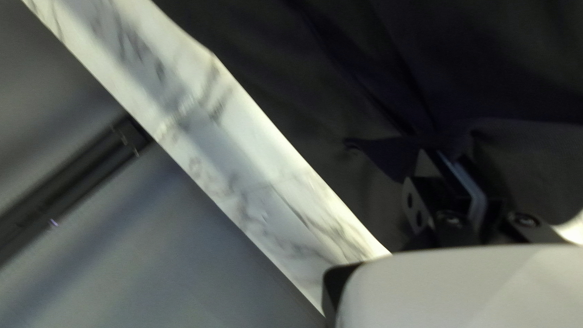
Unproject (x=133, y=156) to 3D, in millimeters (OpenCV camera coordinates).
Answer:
(-228, -10, 504)

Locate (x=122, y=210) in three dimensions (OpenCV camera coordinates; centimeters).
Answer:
(-23.5, 6.5, 48.2)

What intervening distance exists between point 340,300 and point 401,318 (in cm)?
1.5

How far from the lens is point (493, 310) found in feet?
0.205

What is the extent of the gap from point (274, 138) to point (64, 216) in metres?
0.300

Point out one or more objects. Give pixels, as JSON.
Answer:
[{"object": "t-shirt", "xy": [373, 65]}]

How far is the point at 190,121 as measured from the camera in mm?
419

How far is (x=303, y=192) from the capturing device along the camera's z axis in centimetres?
38.8

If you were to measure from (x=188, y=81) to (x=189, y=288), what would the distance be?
0.306m

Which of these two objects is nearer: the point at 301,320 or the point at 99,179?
the point at 99,179

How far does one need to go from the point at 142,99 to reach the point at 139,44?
0.090 metres

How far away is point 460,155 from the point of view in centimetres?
14.0

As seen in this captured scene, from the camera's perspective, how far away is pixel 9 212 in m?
0.409

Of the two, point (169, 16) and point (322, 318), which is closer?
point (169, 16)

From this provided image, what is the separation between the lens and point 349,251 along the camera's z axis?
16.53 inches

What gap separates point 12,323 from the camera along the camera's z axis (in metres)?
0.394

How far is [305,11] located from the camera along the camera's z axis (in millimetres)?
231

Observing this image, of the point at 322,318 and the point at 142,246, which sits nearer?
the point at 142,246
